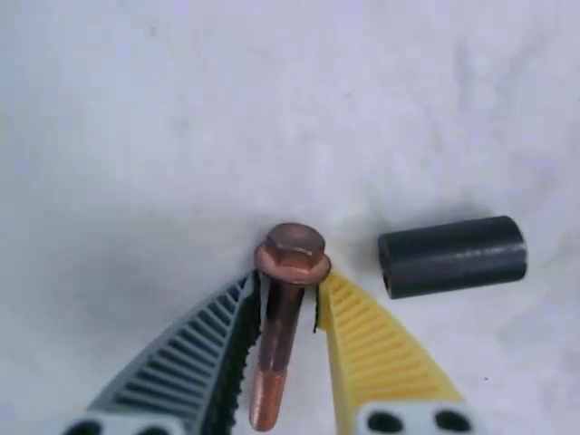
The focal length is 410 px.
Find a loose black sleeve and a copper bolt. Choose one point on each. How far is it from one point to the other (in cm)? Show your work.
Loose black sleeve: at (452, 256), depth ≈ 10.5 cm
Copper bolt: at (279, 317), depth ≈ 11.6 cm
Difference in the image plane ≈ 4.8 cm
Depth difference = 11.6 - 10.5 = 1.1 cm
Distance = sqrt(difference in the image plane^2 + depth difference^2) = sqrt(4.8^2 + 1.1^2) = 4.9 cm
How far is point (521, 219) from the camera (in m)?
0.117
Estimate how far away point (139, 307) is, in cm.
12.6
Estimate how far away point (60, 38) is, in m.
0.100
